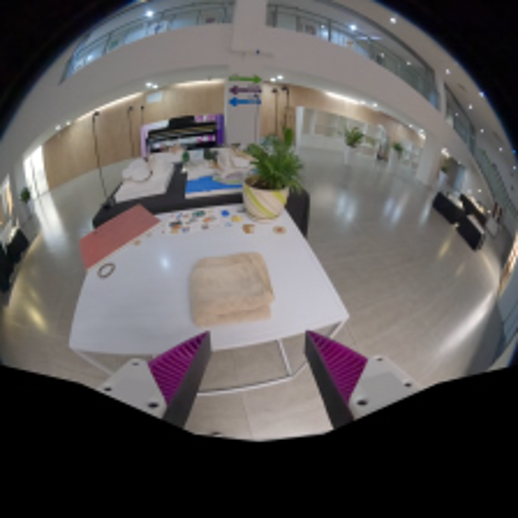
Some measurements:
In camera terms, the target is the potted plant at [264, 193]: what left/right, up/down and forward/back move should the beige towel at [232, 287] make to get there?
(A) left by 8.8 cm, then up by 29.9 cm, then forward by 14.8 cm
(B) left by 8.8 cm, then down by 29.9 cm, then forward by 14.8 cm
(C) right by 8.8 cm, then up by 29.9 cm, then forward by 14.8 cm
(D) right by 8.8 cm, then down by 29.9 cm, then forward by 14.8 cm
(C) right by 8.8 cm, then up by 29.9 cm, then forward by 14.8 cm
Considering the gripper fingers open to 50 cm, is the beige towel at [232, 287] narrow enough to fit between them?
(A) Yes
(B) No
(A) Yes
